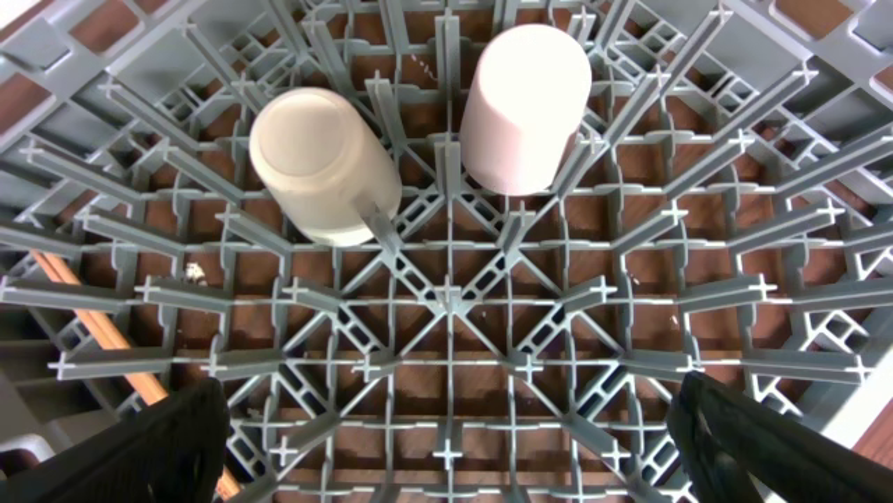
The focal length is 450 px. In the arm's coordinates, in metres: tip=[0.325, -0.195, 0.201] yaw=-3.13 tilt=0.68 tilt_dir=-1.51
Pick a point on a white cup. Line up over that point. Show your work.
White cup: pixel (525, 106)
Going straight down, the gripper lands at: (456, 381)
Offset right in the image ≈ 0.036 m
Offset up in the image ≈ 0.132 m
Image right, in the arm's axes = (cos(yaw), sin(yaw)) = (cos(-3.13), sin(-3.13)) = (-1.000, -0.012)
Image up, in the arm's axes = (-sin(yaw), cos(yaw)) = (0.012, -1.000)
Move = offset right × image right + offset up × image up = 0.036 × (-1.000, -0.012) + 0.132 × (0.012, -1.000) = (-0.034, -0.132) m
New position = tip + move = (0.325, -0.195) + (-0.034, -0.132) = (0.291, -0.327) m
Length of the move = √((-0.034)² + (-0.132)²) = 0.136 m
Already lined up (within 0.02 m)? 0.136 ≥ 0.02, so no
